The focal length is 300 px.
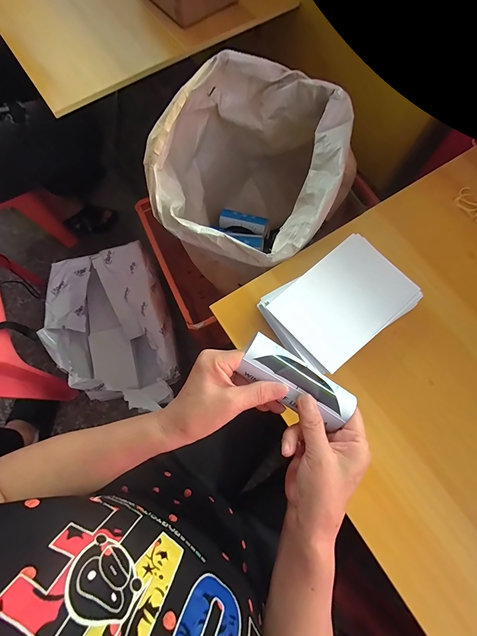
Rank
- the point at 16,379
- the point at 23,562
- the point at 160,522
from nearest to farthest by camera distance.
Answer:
the point at 23,562 < the point at 160,522 < the point at 16,379

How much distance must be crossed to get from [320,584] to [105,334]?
0.84 m

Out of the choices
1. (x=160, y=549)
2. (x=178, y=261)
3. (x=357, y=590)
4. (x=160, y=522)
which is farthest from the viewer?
(x=178, y=261)

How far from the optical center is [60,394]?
33.80 inches

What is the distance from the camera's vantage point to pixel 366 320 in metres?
0.40

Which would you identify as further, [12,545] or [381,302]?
[381,302]

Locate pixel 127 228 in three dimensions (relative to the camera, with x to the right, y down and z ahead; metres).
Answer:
(-0.448, -0.364, 1.221)

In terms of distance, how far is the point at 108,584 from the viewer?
0.20m

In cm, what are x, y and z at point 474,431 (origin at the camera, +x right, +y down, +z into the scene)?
(30.9, 14.8, 39.5)

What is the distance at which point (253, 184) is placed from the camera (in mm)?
835

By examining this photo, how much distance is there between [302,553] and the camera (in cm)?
26.5

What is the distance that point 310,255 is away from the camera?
1.540 feet

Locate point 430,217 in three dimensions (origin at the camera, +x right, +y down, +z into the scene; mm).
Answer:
(317, -166, 497)

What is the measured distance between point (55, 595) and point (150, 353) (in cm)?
74.9

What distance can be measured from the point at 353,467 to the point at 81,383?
2.244ft

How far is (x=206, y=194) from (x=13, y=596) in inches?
31.54

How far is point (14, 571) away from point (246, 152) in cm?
83.8

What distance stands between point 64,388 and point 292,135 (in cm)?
87.1

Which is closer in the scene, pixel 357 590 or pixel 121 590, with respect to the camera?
pixel 121 590

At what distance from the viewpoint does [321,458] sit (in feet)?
0.87

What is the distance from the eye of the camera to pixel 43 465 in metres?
0.30

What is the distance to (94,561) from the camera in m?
0.20

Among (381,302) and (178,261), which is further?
(178,261)
